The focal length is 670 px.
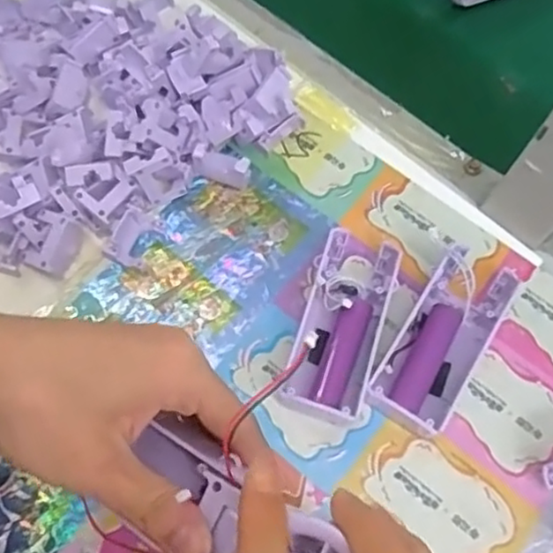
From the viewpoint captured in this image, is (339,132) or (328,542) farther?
(339,132)

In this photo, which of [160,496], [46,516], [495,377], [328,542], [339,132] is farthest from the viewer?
[339,132]

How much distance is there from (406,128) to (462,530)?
0.837ft

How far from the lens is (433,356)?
0.384m

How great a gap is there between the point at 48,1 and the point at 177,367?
32.8 cm

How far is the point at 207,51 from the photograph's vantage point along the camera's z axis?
16.51 inches

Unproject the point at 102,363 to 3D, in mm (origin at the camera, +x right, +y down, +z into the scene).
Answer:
(-65, 32, 247)

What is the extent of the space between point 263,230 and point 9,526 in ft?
0.722

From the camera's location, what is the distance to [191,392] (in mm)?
259

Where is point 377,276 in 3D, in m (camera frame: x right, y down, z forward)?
(0.059, 0.000, 0.406)

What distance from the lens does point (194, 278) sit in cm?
40.5

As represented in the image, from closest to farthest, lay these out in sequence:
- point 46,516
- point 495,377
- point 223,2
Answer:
point 46,516, point 495,377, point 223,2

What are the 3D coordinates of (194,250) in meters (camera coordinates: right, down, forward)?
(-0.051, -0.017, 0.411)

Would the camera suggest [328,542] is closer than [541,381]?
Yes

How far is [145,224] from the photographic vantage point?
1.340ft

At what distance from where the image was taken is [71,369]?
242 mm

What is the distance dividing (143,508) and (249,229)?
0.204 m

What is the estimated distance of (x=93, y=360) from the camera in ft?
0.808

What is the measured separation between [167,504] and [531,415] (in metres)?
0.229

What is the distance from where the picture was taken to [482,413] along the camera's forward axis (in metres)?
0.390

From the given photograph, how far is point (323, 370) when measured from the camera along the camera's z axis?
382 millimetres

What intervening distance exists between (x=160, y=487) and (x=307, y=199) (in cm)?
22.4

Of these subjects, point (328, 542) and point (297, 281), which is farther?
point (297, 281)
